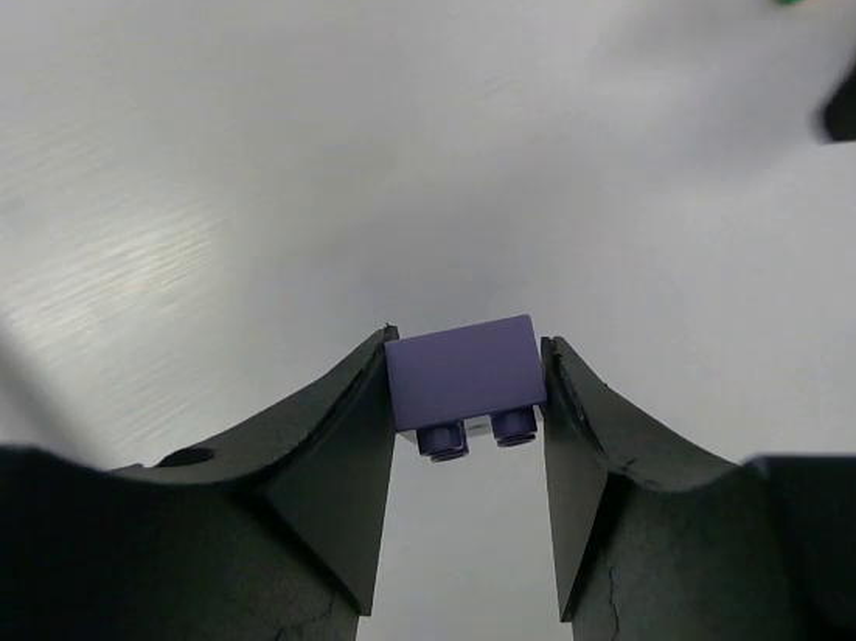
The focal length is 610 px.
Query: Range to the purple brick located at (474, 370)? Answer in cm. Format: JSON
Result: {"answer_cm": 12.4}
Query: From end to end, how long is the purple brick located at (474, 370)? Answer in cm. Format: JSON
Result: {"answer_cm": 3.1}
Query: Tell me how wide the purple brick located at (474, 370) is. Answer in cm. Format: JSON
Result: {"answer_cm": 1.8}
